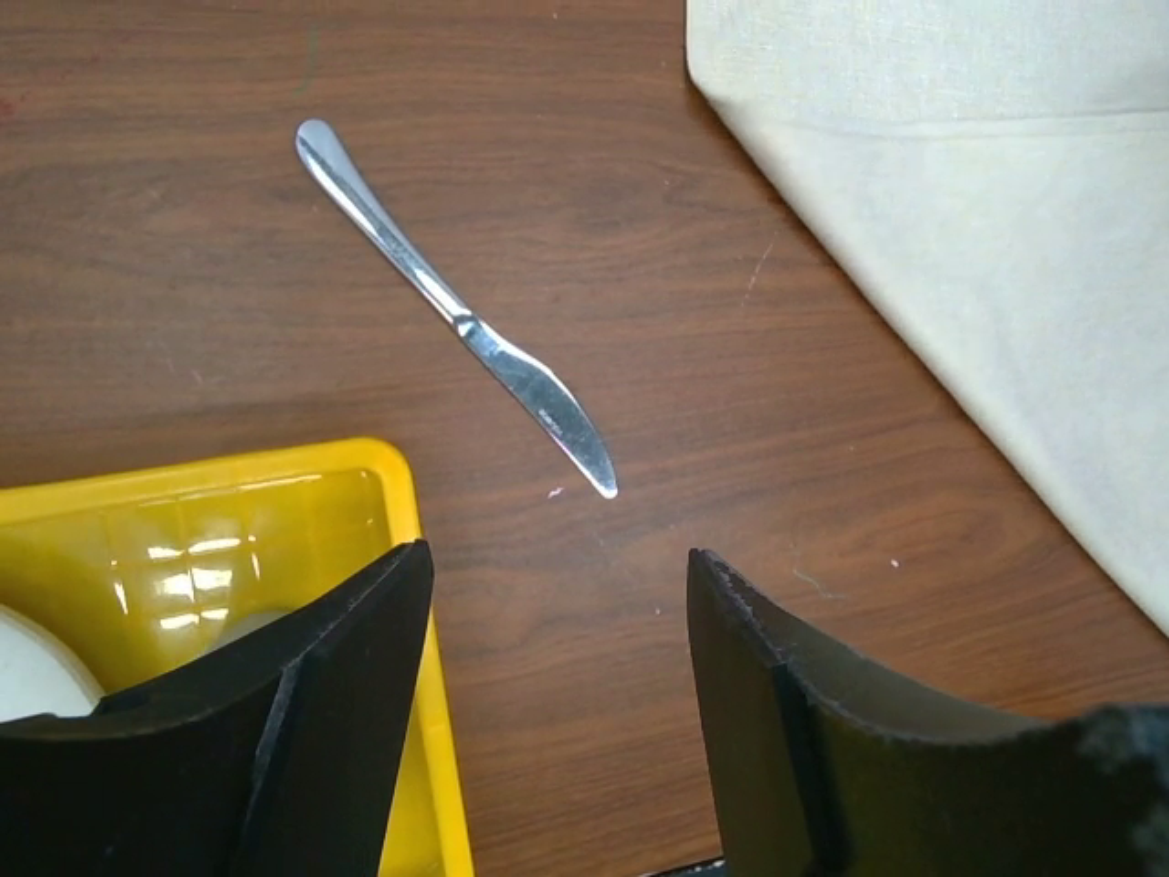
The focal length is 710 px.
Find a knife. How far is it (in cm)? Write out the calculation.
Position in the image: (517, 369)
Opposite edges: (299, 128), (615, 475)
Span in the image = sqrt((615 - 299)^2 + (475 - 128)^2) = 469 px
Physical span: about 22.0 cm
Depth = focal length * physical span / span in the image = 710 * 22.0 / 469 = 33.3 cm
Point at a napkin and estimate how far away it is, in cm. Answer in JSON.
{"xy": [968, 147], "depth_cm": 40.8}
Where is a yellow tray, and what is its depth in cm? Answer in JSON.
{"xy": [159, 556], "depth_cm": 31.6}
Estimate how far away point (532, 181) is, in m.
0.346
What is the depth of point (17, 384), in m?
0.297
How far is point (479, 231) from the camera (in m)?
0.341
